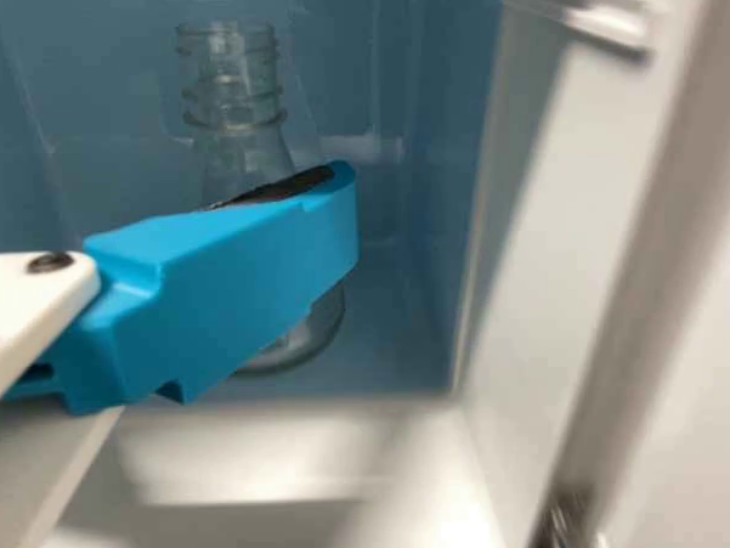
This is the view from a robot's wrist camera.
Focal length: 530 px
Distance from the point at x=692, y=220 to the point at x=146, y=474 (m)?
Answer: Best guess: 0.196 m.
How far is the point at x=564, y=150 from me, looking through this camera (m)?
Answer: Close to 0.127 m.
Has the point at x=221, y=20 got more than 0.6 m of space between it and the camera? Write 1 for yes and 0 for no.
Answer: 0
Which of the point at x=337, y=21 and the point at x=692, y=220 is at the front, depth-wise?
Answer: The point at x=692, y=220 is closer to the camera.
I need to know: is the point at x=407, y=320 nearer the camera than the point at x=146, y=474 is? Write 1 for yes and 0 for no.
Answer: 0
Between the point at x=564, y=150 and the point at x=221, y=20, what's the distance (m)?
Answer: I'd say 0.205 m.
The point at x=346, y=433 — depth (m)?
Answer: 0.218 m, roughly.
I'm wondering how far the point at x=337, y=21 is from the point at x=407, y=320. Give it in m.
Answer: That's roughly 0.157 m.
